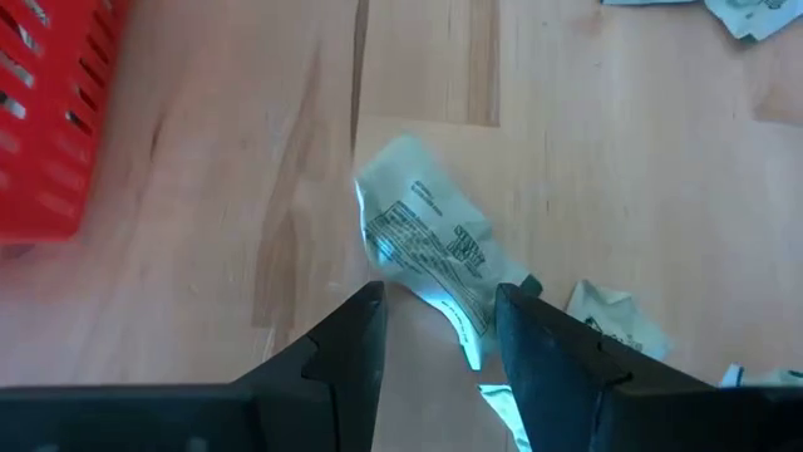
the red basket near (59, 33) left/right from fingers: Left by 85 millimetres.
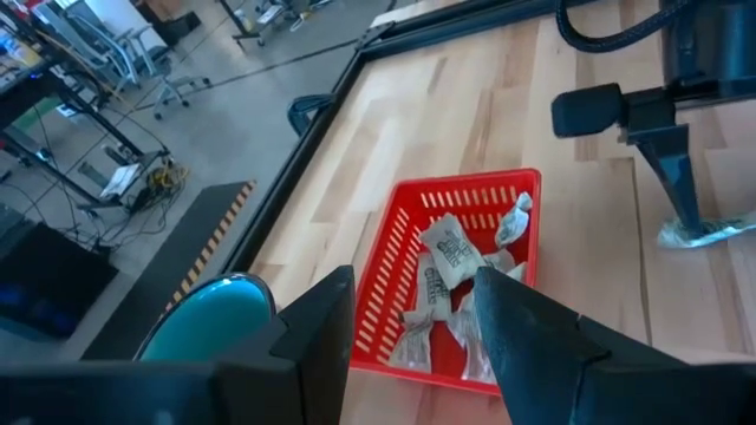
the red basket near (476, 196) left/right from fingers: Right by 62 millimetres.
